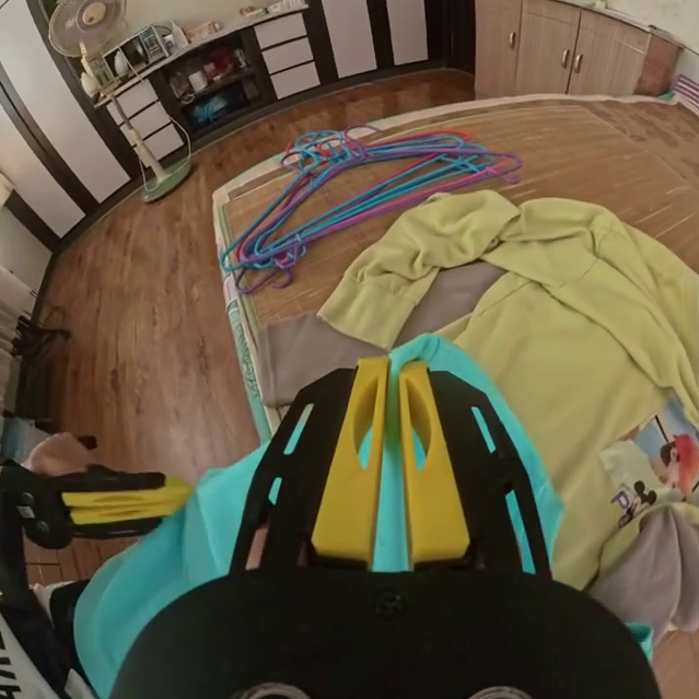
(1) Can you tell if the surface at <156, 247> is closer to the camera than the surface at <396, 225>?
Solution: nope
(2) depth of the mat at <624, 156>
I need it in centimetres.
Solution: roughly 46.3 cm
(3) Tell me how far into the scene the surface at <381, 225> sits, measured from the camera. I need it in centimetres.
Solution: roughly 44.5 cm
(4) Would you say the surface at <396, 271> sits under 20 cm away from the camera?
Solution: nope
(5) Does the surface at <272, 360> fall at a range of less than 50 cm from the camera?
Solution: yep
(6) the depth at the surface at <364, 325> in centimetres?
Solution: roughly 36.1 cm
